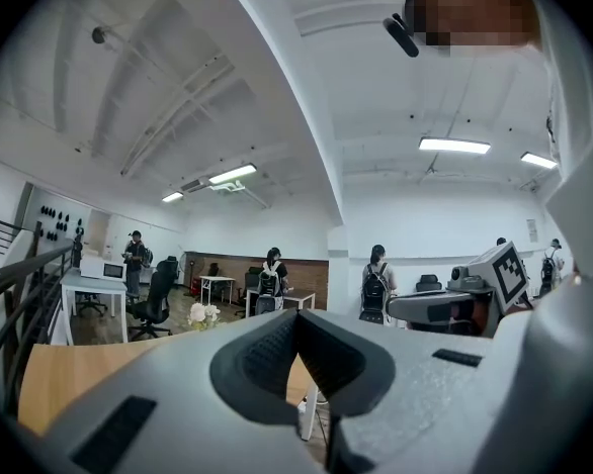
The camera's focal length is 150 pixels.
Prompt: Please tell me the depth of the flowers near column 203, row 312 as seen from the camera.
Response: 53 centimetres.

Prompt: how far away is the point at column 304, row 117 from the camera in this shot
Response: 81 centimetres.

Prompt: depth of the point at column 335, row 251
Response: 298 centimetres.

